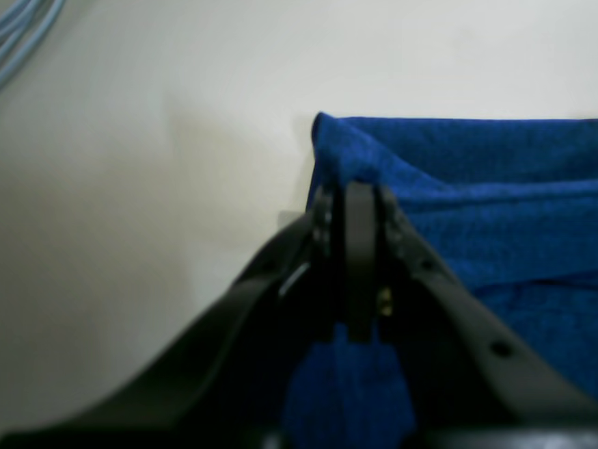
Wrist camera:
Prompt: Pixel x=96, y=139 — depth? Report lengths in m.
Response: 0.226 meters

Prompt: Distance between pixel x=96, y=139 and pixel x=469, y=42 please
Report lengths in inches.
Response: 8.2 inches

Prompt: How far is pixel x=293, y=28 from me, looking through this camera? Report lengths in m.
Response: 0.205 meters

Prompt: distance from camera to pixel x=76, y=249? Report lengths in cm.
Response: 21.6 centimeters

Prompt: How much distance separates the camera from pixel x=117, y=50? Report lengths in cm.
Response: 23.3 centimeters

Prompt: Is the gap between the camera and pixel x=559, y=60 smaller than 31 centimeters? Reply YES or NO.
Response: YES

